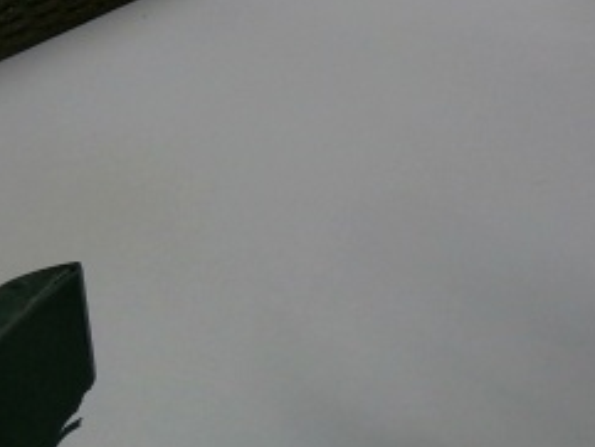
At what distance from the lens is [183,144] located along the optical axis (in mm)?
277

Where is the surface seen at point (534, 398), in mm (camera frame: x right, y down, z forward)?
(65, 48, 144)

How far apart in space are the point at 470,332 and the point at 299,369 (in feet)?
0.176

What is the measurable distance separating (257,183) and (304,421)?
0.118 metres

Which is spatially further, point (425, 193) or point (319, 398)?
point (425, 193)

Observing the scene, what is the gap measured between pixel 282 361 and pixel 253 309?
0.025 metres

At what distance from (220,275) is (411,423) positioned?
0.089 m

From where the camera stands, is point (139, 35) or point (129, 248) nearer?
point (129, 248)

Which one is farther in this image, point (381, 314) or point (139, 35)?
point (139, 35)

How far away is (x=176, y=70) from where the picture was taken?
1.148ft

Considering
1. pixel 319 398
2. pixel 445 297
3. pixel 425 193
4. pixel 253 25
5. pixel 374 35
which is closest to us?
pixel 319 398

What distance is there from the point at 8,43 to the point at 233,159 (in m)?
0.269

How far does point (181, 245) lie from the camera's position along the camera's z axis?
0.711 feet

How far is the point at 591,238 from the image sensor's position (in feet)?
0.606

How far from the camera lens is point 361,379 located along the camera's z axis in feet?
0.517

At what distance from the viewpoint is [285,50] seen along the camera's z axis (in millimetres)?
345

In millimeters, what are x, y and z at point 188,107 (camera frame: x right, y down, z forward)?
(-61, -65, 307)

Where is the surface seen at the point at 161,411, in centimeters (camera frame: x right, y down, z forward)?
(-4.1, 5.7, 16.0)

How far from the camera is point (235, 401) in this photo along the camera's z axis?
6.25 inches

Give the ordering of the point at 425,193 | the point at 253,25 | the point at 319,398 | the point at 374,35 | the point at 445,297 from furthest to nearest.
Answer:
the point at 253,25 → the point at 374,35 → the point at 425,193 → the point at 445,297 → the point at 319,398

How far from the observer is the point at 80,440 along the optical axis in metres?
0.157

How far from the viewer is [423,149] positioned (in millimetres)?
241

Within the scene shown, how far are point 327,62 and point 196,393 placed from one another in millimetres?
223
